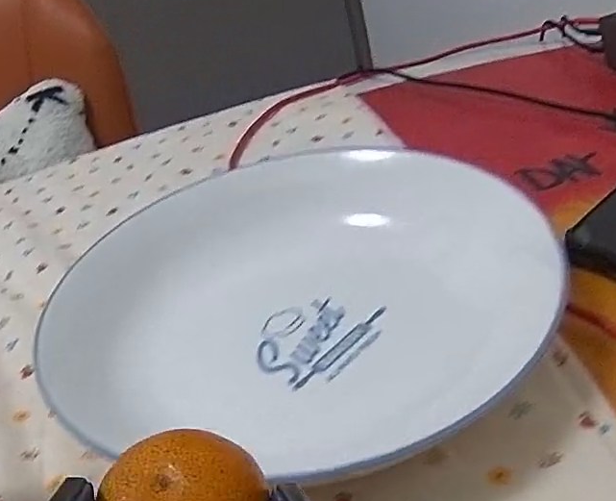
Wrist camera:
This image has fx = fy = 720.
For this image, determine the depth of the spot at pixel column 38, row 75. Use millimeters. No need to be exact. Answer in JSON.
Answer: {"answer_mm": 879}
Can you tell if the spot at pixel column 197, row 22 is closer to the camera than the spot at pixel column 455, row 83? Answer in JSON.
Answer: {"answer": false}
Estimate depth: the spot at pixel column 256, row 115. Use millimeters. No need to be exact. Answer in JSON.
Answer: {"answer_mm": 532}
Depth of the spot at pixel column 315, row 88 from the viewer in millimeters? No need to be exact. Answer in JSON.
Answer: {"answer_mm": 555}
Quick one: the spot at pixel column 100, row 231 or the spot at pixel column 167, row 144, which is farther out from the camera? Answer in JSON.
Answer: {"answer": "spot at pixel column 167, row 144"}
